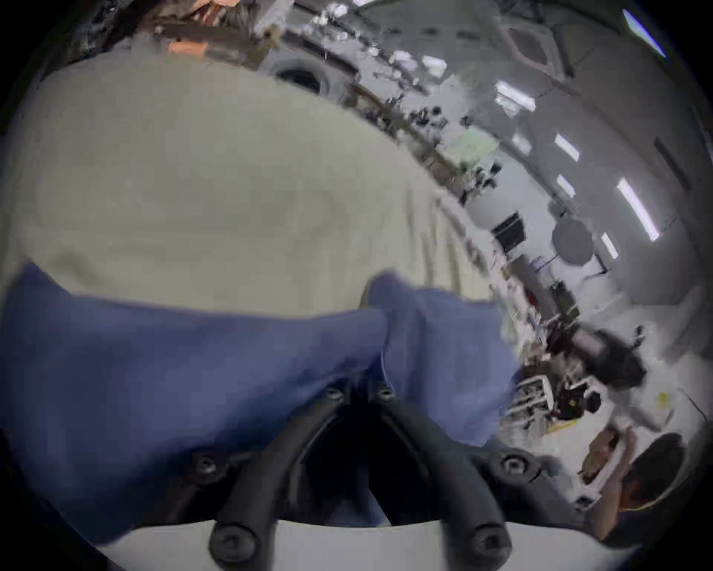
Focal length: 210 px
distance from camera to the point at 359,278 (centimeters) ... 18.3
Euclidean distance the point at 400,241 to the point at 359,278 (centimeters) ... 10.7
direct distance the point at 385,156–the point at 191,157 (centimeters) ... 50.4
